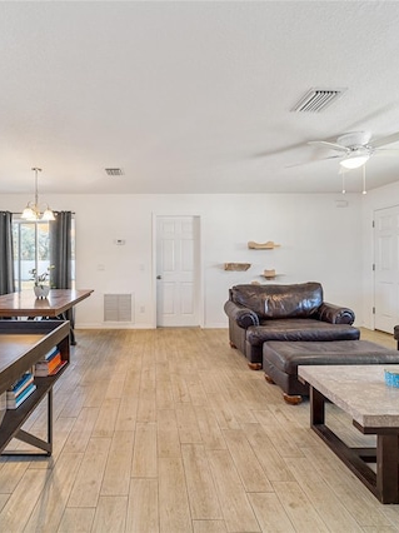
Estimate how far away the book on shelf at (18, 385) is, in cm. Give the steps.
Opposite edges: (32, 372), (8, 399)
True span ≈ 17.3 cm
Span in the image = √((32 - 8)² + (399 - 372)²) = 36 px
Focal length ≈ 340 px
Depth = focal length × true span / span in the image = 340 × 17.3 / 36 = 163.4 cm
